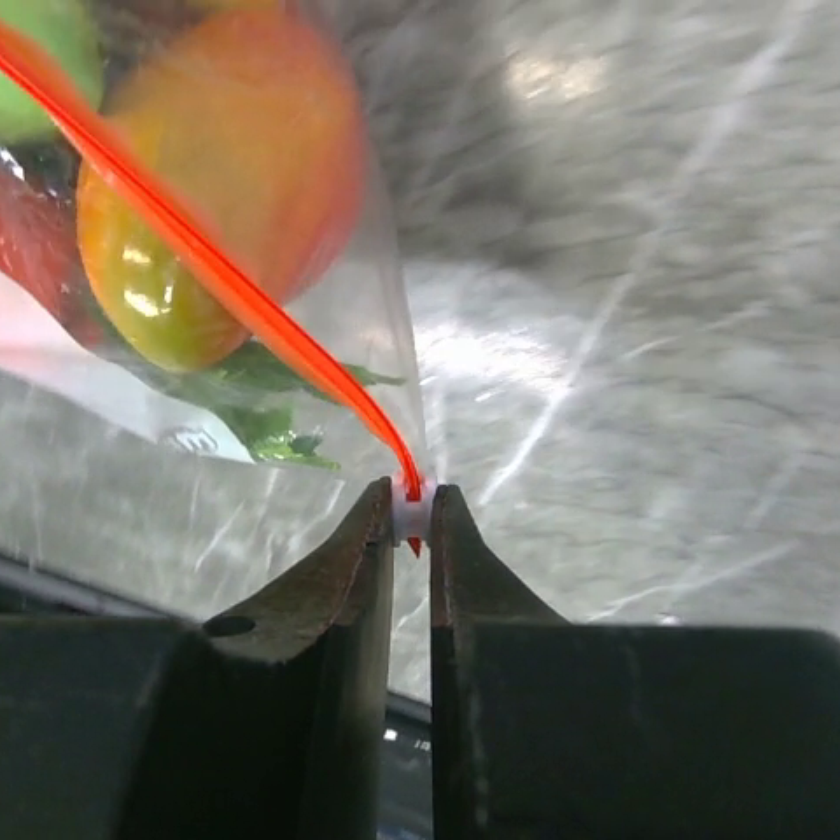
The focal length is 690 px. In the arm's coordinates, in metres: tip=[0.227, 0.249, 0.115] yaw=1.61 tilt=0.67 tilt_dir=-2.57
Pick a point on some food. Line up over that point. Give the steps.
Food: at (240, 112)
Going straight down, the gripper lands at: (413, 501)
Gap right in the image ≈ -0.033 m
Gap up in the image ≈ 0.078 m
Image right, in the arm's axes = (cos(yaw), sin(yaw)) = (cos(1.61), sin(1.61)) = (-0.039, 0.999)
Image up, in the arm's axes = (-sin(yaw), cos(yaw)) = (-0.999, -0.039)
Move = gap right × image right + gap up × image up = -0.033 × (-0.039, 0.999) + 0.078 × (-0.999, -0.039) = (-0.077, -0.036) m
Target = tip + move = (0.227, 0.249) + (-0.077, -0.036) = (0.150, 0.213) m
Length of the move = √((-0.077)² + (-0.036)²) = 0.085 m
Lined up already (within 0.02 m)? 0.085 ≥ 0.02, so no
